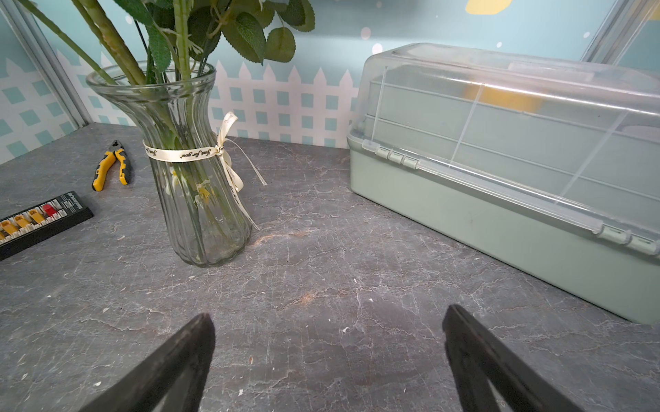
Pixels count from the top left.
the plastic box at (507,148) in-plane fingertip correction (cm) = 20.6 right and 1.9 up
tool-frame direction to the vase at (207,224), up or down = down
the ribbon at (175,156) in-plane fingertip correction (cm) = 15.4 left and 1.9 up
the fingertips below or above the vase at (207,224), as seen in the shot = below
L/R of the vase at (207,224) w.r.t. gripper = left
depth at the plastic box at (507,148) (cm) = 26.3
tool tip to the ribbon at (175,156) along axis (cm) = 16.5
